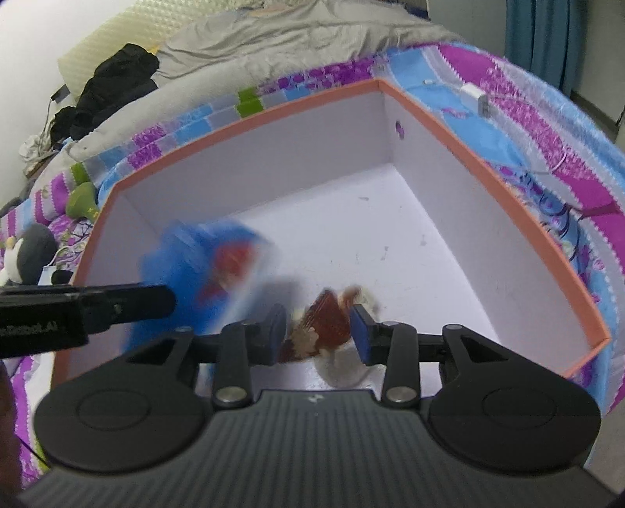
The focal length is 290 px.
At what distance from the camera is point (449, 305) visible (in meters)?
0.223

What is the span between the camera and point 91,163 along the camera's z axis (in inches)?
20.85

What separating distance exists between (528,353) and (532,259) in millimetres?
69

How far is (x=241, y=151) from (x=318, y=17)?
2.544 ft

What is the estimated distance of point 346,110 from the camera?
290 mm

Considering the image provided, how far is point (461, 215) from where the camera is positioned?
21.0 centimetres

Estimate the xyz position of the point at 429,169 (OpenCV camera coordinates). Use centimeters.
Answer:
(10.2, -6.6, 24.3)

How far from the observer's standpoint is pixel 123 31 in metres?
1.103

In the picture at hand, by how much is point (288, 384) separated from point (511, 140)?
0.401m

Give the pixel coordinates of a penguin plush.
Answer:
[27,254]

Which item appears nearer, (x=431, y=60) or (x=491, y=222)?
(x=491, y=222)

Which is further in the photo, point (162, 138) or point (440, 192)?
point (162, 138)

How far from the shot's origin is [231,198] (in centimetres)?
34.9

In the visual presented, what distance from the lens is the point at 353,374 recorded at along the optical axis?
202mm

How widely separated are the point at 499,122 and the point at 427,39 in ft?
1.250

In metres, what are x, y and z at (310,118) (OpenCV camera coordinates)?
(-0.007, -0.131, 0.291)

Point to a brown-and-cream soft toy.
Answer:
[328, 322]

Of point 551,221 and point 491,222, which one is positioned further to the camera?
point 551,221

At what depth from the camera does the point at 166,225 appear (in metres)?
0.356
